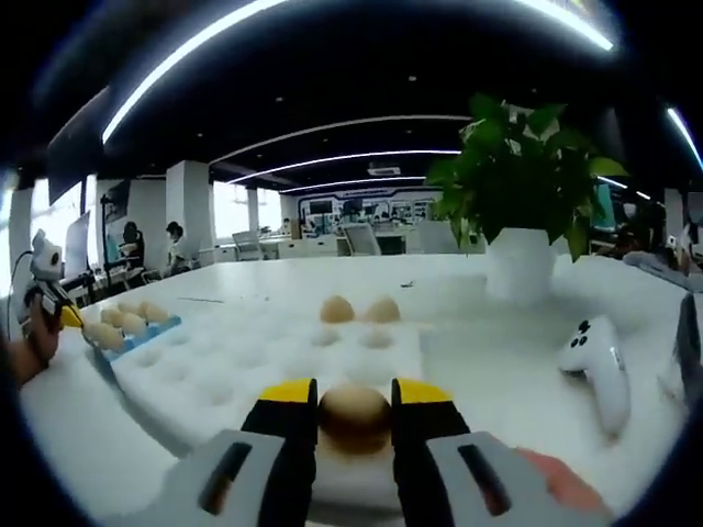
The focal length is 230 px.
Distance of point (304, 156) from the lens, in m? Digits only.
4.665

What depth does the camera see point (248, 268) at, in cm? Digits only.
87.3

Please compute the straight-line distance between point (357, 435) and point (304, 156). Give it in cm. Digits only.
543.8

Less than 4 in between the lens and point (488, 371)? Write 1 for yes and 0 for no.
0

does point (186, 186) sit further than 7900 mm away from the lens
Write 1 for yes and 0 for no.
0

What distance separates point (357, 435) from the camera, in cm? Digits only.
8.5

